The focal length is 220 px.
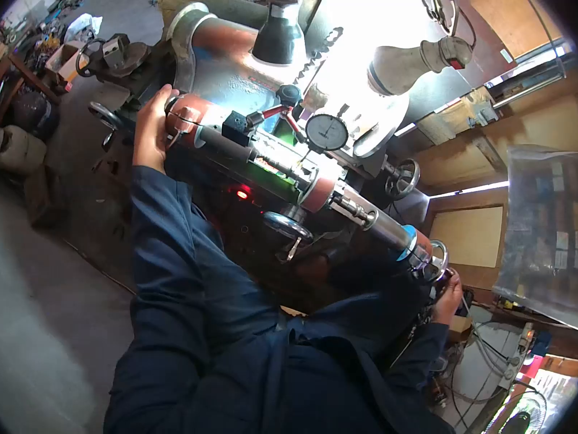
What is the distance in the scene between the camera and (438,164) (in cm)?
101.8

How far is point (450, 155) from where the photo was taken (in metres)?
0.89

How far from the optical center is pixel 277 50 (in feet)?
0.83

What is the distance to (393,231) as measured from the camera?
1.259 feet

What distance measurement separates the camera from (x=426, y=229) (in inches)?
51.44

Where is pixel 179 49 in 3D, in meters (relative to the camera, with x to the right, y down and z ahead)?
(-0.228, -0.366, 0.336)

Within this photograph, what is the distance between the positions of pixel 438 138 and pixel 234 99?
690 millimetres

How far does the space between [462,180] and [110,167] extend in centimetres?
186.0

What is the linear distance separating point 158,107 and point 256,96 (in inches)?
9.25

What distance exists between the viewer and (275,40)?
247mm

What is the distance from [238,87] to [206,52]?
11.5 centimetres

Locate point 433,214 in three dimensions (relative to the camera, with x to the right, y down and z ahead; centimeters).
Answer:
(98.5, -2.2, 128.7)

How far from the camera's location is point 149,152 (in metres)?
0.28

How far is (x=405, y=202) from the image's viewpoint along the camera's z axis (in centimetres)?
137.5

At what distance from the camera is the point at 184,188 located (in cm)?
34.4

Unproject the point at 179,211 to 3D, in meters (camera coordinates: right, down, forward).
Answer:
(-0.173, -0.009, 0.321)
